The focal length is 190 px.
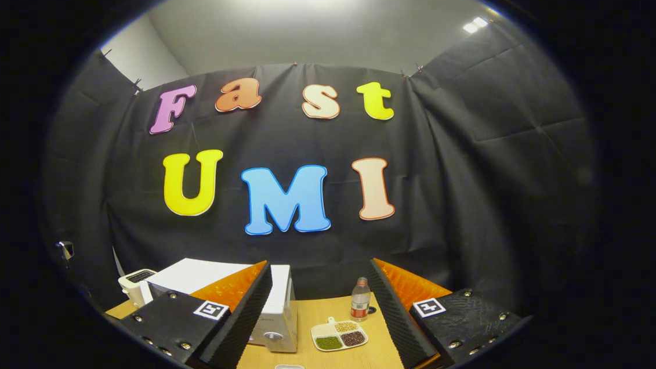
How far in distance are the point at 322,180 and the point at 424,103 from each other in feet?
2.39

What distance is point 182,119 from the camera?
1.992 ft

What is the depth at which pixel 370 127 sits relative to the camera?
82.7 cm

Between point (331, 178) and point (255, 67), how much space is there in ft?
2.54

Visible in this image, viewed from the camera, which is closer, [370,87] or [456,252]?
[456,252]

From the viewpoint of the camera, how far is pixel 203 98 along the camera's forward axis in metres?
0.64

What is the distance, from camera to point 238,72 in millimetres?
705

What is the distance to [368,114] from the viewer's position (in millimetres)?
829

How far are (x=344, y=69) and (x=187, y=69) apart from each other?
1893 mm

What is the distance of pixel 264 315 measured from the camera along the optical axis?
0.852 ft

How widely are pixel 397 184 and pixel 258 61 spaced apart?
193.3cm

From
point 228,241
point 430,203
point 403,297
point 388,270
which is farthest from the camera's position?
point 430,203

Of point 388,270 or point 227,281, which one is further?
point 388,270

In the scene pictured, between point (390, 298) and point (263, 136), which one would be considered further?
point (263, 136)

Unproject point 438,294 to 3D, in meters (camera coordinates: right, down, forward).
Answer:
(0.069, 0.075, 0.078)

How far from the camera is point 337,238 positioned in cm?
73.0

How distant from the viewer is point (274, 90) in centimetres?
73.7

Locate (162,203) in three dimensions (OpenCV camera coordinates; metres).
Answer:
(-0.702, 0.094, 0.551)

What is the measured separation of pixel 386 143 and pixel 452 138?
0.33 metres

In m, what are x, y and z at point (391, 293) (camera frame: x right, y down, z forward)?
(0.040, 0.075, 0.090)

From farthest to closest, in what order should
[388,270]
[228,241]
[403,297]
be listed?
[228,241], [388,270], [403,297]

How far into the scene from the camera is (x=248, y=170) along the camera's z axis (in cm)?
68.2

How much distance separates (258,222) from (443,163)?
0.85 m
